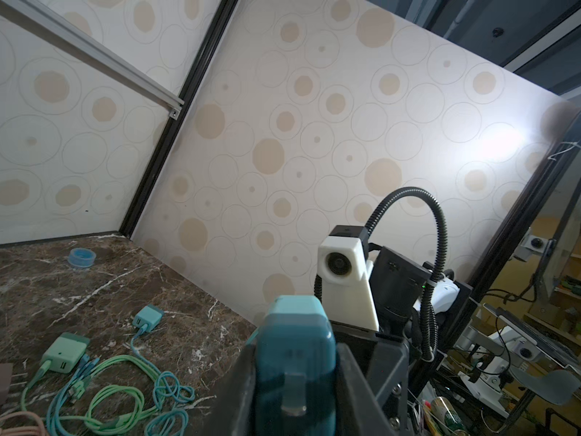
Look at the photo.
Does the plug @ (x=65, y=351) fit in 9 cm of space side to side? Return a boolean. true
